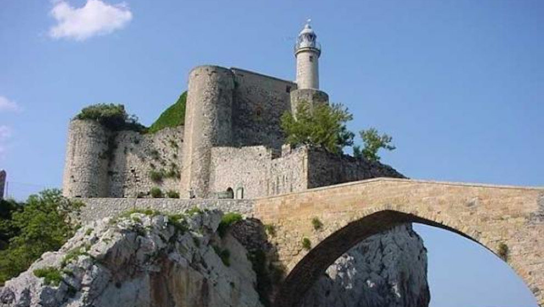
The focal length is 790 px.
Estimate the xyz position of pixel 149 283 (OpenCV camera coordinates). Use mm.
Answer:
(-4504, 4798, 29031)

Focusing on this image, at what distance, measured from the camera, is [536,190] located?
26859 mm

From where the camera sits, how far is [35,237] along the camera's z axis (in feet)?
110

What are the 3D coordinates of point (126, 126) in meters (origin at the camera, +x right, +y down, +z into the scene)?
(-9.76, -1.84, 52.72)

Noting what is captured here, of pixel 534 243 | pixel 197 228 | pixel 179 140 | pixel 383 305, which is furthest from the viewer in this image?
pixel 179 140

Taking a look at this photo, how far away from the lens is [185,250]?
3097 cm

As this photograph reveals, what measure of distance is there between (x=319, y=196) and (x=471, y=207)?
698 centimetres

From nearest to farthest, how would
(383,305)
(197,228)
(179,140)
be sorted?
(197,228), (383,305), (179,140)

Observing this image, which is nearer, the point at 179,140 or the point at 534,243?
the point at 534,243

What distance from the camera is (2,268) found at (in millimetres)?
33000

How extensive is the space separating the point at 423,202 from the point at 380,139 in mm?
14886

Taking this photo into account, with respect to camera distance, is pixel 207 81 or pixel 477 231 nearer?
pixel 477 231

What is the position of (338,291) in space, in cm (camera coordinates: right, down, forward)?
(333, 688, 3931)

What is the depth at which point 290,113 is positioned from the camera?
4819 centimetres

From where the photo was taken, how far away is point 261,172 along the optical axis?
41.3 metres

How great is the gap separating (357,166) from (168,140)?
15.4 metres

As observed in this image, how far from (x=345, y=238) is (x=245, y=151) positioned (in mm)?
11340

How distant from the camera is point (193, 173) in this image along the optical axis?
4622 cm

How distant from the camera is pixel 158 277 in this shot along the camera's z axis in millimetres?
29531

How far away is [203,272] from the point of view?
103 ft

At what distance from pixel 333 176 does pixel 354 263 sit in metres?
5.22

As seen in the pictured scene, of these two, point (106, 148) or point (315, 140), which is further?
point (106, 148)

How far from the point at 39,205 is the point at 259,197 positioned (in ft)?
32.9
